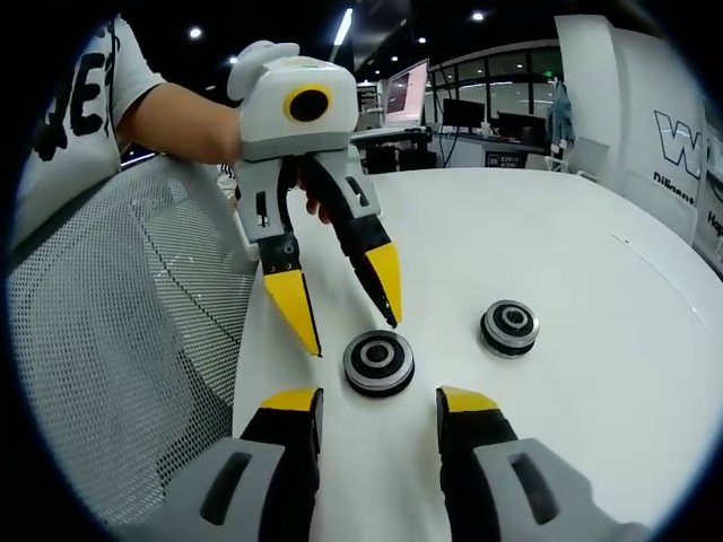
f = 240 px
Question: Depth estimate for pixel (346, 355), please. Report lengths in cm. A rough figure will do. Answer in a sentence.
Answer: The distance between the lens and pixel (346, 355) is 14 cm.

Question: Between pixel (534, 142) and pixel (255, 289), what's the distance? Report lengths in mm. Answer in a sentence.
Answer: The straight-line distance between pixel (534, 142) and pixel (255, 289) is 2471 mm.

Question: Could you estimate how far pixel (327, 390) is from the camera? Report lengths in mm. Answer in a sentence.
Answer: Relative to the camera, pixel (327, 390) sits at a depth of 138 mm.

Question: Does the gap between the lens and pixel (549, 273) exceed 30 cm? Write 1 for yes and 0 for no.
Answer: 0

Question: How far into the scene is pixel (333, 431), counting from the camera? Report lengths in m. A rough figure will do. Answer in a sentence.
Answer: The z-distance from the camera to pixel (333, 431) is 0.11 m.

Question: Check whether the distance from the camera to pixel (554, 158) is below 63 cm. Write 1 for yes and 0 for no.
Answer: 0

